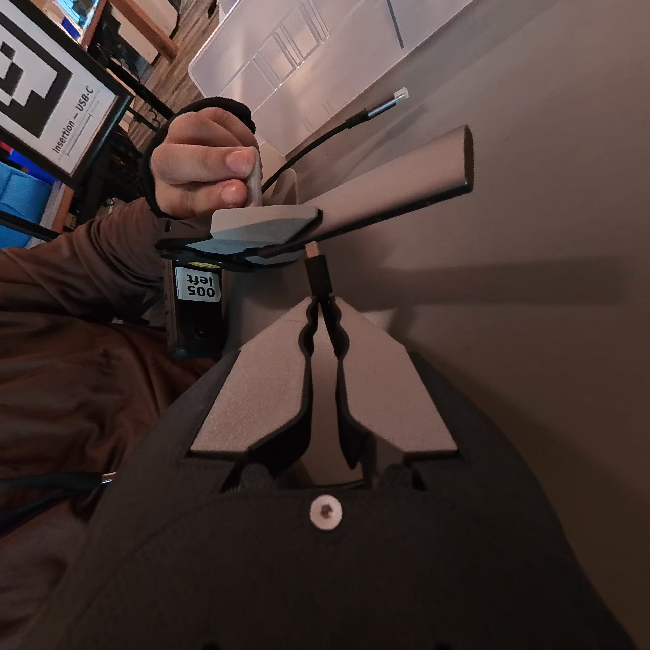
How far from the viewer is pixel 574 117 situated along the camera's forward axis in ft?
0.462

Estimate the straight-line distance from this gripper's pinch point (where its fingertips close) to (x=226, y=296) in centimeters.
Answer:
16.2

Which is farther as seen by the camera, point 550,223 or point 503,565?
point 550,223

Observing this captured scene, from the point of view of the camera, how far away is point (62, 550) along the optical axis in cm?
24.2

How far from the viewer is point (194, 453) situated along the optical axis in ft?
0.209

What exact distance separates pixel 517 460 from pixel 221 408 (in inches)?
2.89

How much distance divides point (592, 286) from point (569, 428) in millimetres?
62

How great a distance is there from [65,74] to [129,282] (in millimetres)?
523

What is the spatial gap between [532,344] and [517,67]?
0.171 meters

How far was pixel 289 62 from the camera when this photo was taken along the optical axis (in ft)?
0.693

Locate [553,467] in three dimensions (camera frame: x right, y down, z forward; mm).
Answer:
(94, 58, 112)

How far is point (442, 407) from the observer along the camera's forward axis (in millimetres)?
75

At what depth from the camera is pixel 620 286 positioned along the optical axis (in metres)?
0.115

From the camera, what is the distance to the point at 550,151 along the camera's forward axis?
0.143 metres

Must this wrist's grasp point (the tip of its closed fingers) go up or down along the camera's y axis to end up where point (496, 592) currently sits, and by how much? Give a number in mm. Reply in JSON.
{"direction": "down", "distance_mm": 54}

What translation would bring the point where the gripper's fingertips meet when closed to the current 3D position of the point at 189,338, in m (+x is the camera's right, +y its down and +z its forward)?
(-0.113, 0.025, 0.075)

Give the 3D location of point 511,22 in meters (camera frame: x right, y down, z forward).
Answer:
(0.120, -0.195, 0.176)

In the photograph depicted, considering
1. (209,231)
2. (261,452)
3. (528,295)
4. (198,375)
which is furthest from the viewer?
(198,375)

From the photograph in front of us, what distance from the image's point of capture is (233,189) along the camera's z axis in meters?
0.153

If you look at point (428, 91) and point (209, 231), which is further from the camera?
point (428, 91)

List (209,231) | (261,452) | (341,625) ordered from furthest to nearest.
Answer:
1. (209,231)
2. (261,452)
3. (341,625)

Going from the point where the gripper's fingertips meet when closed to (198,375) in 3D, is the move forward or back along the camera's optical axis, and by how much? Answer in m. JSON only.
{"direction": "forward", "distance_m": 0.194}

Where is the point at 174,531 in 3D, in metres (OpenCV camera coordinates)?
(-0.026, 0.036, 0.047)

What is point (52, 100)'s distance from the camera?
540mm

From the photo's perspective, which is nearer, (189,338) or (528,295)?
(528,295)

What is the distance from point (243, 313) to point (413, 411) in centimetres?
21.0
